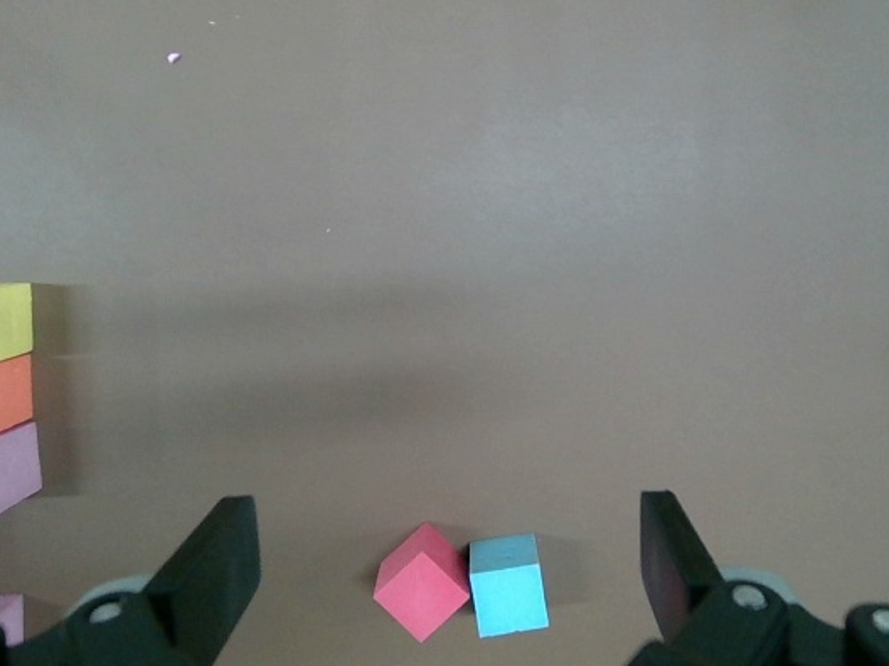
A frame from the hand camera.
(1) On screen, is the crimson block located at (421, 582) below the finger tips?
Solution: yes
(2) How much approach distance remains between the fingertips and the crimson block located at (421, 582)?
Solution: roughly 36.3 cm
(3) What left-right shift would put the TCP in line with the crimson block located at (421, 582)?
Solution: left by 4.8 cm
